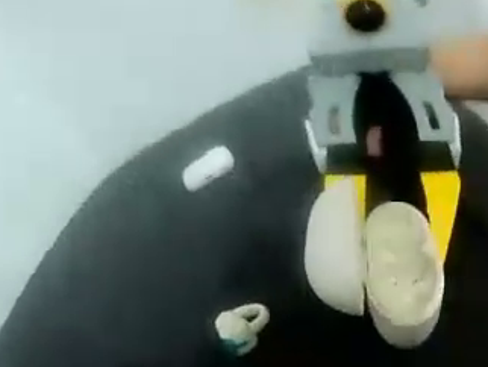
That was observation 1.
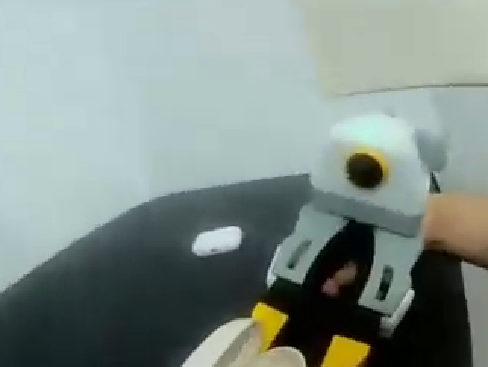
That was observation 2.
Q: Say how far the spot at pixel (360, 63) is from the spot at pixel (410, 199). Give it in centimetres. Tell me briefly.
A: Approximately 47.6 centimeters.
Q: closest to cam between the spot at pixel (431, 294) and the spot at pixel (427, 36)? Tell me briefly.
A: The spot at pixel (431, 294) is nearer.
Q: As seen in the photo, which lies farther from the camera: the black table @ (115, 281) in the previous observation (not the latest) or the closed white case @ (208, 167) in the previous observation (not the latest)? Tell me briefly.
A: The farther one is the closed white case.
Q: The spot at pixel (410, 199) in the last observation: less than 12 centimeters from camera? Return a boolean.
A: False
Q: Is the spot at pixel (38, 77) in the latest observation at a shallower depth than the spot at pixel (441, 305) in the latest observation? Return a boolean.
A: False
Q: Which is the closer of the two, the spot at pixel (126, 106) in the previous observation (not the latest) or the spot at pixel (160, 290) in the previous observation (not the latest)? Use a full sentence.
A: The spot at pixel (160, 290) in the previous observation (not the latest) is closer to the camera.
